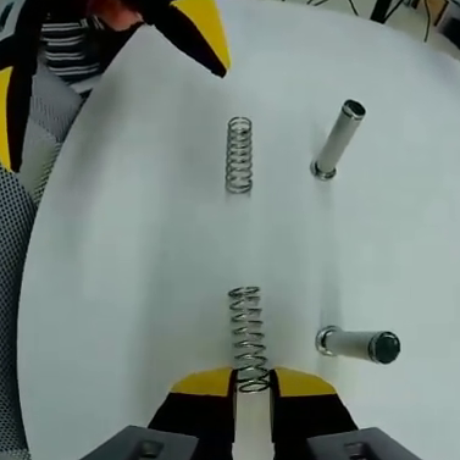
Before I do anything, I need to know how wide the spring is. ~1.7cm
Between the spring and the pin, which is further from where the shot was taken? the spring
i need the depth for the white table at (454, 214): ~15.2cm
